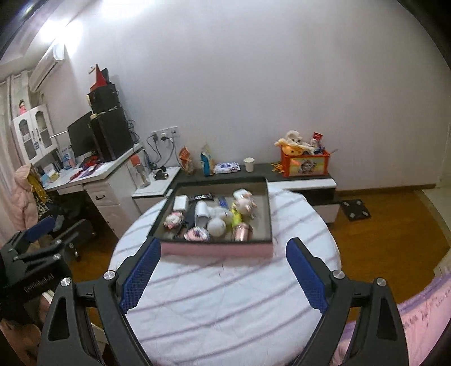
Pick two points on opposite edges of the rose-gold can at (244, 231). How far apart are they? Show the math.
Physical span ≈ 3.8 cm
Edges: (234, 231), (252, 232)
Span in pixels = √((252 - 234)² + (232 - 231)²) = 18 px
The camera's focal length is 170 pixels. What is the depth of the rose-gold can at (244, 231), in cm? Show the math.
Depth = focal length × physical span / span in pixels = 170 × 3.8 / 18 = 35.9 cm
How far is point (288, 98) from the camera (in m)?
1.04
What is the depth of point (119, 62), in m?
0.94
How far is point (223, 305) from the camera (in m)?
0.27
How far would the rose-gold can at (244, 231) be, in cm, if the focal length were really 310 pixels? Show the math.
Depth = focal length × physical span / span in pixels = 310 × 3.8 / 18 = 65.4 cm
